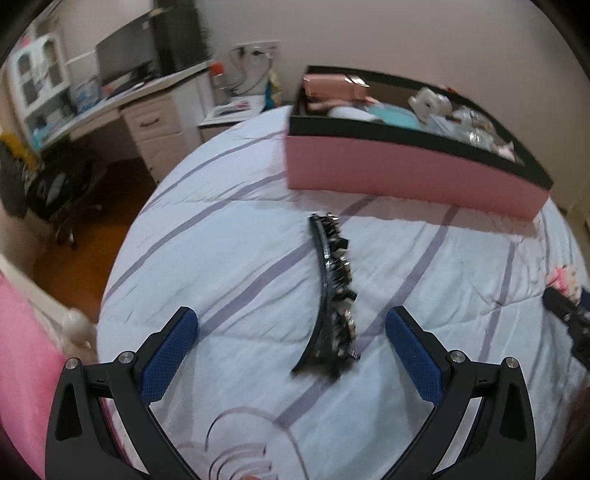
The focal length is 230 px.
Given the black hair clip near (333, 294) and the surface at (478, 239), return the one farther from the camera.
The surface at (478, 239).
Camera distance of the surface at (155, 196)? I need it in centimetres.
~17.3 centimetres.
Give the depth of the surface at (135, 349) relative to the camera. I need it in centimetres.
~9.4 centimetres.
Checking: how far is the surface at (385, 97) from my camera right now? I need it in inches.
~10.7 inches.
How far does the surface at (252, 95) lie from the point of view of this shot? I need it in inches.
~43.1 inches.
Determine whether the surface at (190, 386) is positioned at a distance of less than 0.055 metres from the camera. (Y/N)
N.
